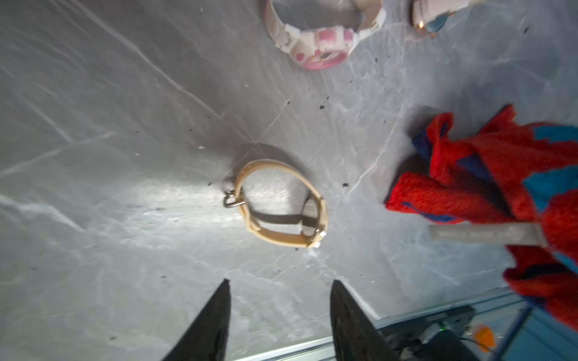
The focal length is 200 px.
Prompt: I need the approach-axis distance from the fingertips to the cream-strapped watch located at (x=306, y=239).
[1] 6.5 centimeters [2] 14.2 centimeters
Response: 1

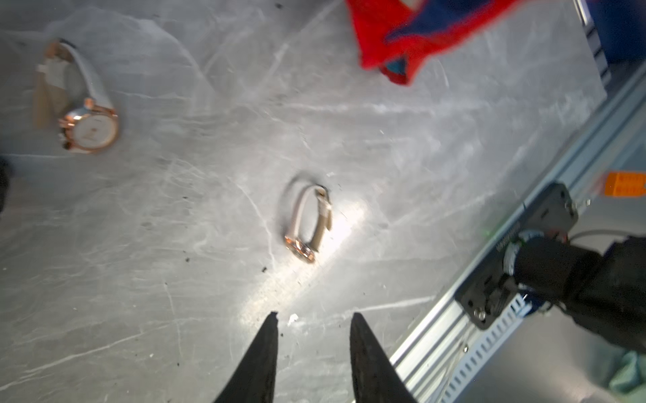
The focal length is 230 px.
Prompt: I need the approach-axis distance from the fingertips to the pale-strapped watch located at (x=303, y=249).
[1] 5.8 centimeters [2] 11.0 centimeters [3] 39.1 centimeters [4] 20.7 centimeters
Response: 2

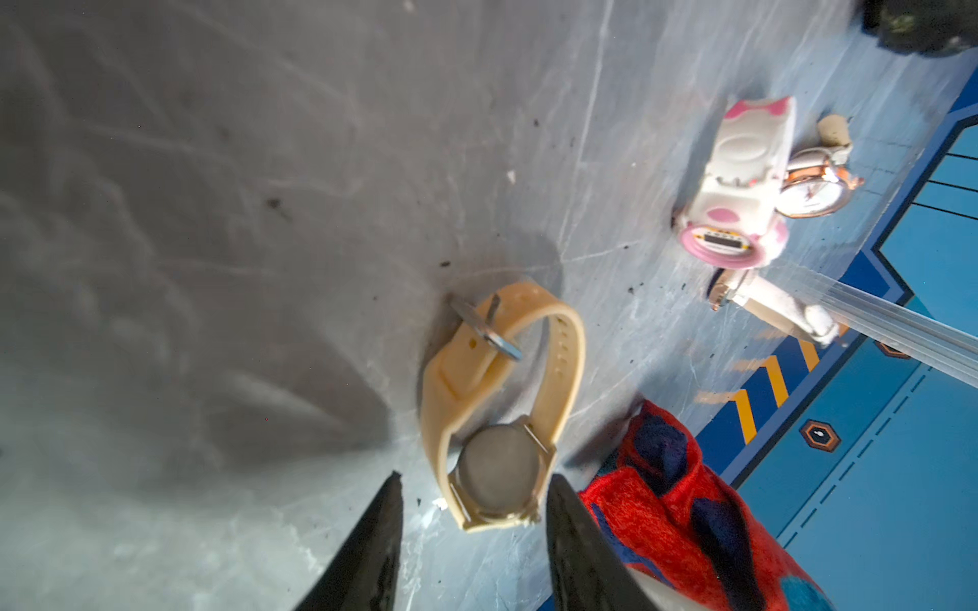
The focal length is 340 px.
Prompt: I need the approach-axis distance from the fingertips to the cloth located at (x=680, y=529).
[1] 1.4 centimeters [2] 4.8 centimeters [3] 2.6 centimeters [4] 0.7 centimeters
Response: 2

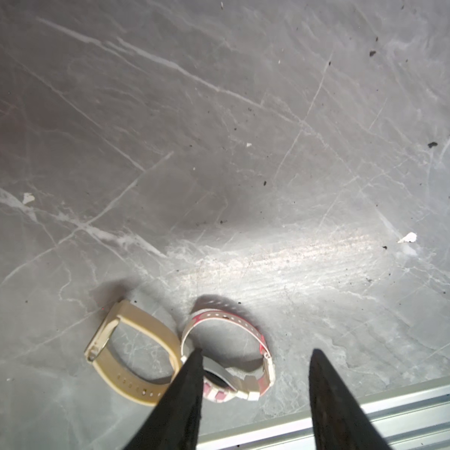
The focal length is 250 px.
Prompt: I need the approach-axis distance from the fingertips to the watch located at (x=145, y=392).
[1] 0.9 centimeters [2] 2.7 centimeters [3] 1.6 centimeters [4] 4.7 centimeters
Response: 4

